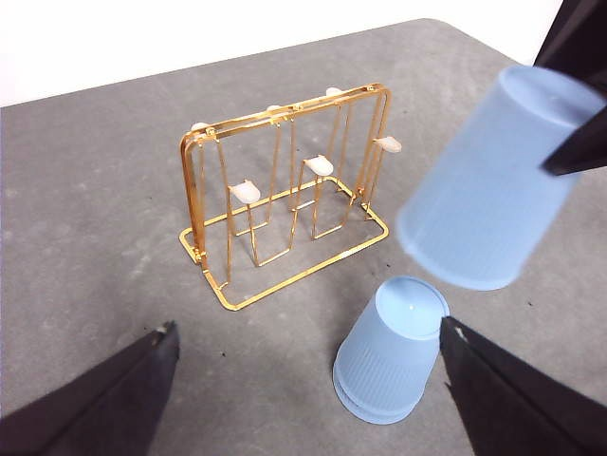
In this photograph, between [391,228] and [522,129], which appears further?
[391,228]

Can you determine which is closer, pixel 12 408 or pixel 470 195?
pixel 470 195

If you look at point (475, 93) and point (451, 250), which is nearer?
point (451, 250)

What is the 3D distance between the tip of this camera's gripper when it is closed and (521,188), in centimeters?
11.4

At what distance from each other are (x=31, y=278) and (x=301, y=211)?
1.004 ft

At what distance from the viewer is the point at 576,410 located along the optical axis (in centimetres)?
7.5

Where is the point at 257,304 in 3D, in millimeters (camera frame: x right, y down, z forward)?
(-57, 80, 456)

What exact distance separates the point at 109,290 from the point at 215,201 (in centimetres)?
16.7

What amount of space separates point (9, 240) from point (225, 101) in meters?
0.372

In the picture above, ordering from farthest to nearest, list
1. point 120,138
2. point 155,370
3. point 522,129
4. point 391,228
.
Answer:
point 120,138 > point 391,228 > point 522,129 > point 155,370

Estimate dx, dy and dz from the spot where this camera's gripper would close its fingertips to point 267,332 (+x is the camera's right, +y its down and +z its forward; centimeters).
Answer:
(-4.4, 7.5, 31.3)

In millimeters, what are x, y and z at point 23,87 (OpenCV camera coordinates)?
(-425, -208, 639)

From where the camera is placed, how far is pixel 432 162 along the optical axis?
652 mm

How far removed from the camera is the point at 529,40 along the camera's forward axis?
1.429 meters

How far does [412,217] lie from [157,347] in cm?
15.3

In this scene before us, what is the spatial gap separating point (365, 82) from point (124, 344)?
0.608 metres

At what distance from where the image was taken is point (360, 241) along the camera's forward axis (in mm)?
532

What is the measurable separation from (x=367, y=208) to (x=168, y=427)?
13.25 inches

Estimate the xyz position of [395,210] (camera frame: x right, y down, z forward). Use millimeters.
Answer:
(113, -25, 576)

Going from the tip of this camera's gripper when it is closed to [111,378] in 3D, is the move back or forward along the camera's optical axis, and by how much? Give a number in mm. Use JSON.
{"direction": "back", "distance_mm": 33}

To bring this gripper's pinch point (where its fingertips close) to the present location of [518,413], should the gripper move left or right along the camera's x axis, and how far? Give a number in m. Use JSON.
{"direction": "right", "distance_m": 0.039}

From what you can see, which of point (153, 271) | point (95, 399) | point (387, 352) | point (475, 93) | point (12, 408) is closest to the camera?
point (95, 399)

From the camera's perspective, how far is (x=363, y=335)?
1.114 ft

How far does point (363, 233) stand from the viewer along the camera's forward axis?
541mm

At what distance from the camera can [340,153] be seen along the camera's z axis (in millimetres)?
647

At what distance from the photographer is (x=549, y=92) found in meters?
0.175

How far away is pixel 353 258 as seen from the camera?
1.679ft
